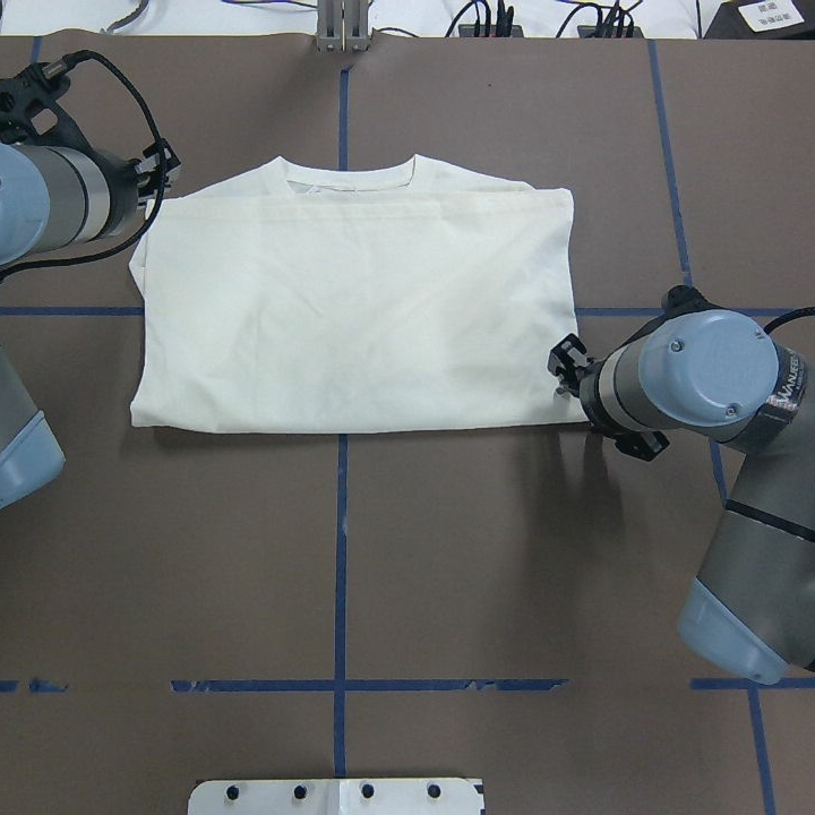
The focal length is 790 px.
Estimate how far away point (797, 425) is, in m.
0.529
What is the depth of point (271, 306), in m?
0.885
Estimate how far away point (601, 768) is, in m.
0.735
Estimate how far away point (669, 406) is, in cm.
53.8
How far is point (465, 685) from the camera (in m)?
0.761
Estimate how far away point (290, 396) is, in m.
0.843
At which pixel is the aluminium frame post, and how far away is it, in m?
(342, 25), 0.993 m
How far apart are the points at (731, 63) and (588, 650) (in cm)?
77.6
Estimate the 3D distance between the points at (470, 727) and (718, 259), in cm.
60.0
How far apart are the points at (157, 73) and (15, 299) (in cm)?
35.9
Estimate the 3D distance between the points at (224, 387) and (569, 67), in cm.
62.5
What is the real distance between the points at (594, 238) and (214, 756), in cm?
69.8
